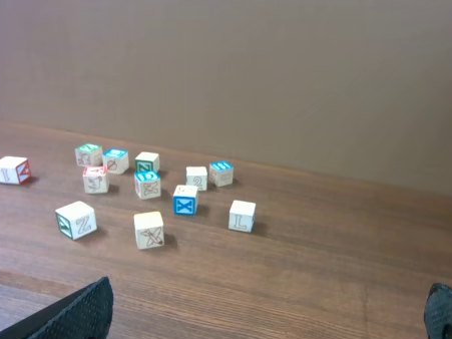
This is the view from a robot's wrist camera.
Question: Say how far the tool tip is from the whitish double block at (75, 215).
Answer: roughly 35.5 cm

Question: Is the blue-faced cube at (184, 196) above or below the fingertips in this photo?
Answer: above

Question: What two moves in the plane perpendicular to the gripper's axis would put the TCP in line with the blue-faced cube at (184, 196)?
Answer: left 11.7 cm and down 13.3 cm

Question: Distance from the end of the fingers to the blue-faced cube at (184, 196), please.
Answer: roughly 36.5 cm

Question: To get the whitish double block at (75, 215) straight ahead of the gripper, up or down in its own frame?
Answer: down

